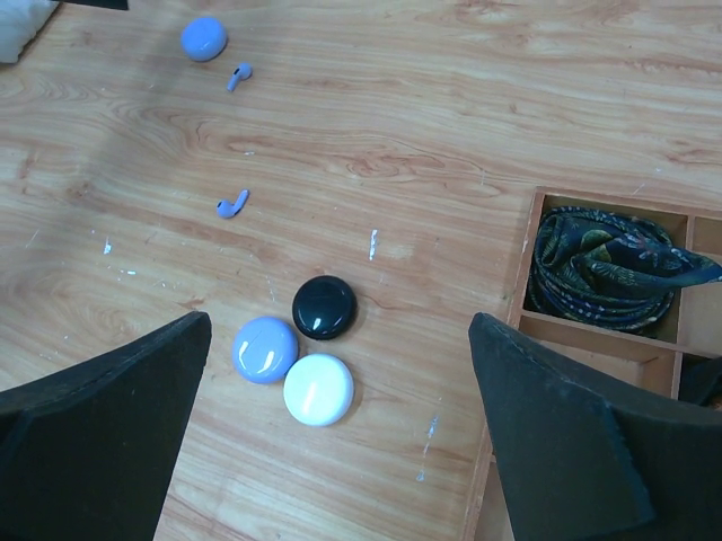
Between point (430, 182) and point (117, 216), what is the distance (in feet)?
0.975

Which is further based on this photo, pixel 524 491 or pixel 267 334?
pixel 267 334

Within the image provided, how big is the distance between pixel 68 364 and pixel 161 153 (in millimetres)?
214

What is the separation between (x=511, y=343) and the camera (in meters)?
0.115

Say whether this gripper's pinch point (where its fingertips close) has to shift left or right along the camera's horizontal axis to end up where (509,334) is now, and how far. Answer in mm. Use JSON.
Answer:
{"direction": "right", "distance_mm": 49}

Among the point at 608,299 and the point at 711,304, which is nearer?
the point at 608,299

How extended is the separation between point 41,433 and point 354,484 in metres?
0.256

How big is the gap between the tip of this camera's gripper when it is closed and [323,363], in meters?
0.166

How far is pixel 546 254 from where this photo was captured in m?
0.261

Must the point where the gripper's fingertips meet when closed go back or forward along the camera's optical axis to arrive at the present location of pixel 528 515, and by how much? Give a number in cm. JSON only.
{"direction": "back", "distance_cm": 4.7}

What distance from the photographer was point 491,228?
0.335 m

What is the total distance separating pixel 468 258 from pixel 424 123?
132 millimetres

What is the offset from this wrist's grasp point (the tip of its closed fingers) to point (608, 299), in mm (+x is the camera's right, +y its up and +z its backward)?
(145, 2, -92)

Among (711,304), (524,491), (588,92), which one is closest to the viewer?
(524,491)

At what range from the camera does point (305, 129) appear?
16.05 inches

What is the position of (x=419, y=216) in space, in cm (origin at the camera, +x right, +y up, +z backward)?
(4.9, 4.0, -35.1)

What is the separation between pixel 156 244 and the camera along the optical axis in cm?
39.8

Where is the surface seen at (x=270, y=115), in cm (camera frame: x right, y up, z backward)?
(-8.5, 14.7, -42.3)

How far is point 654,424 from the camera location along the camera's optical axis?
60mm

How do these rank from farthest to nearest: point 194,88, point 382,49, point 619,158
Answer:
1. point 194,88
2. point 382,49
3. point 619,158

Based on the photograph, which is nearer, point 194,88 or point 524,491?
point 524,491

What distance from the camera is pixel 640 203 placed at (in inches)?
10.72

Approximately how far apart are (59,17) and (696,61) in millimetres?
705

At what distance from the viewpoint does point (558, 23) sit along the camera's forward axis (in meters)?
0.389

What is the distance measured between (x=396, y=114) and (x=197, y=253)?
0.704 feet

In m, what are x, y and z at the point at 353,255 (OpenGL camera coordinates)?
(-0.003, 0.010, -0.352)

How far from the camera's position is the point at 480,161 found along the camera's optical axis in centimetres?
35.6
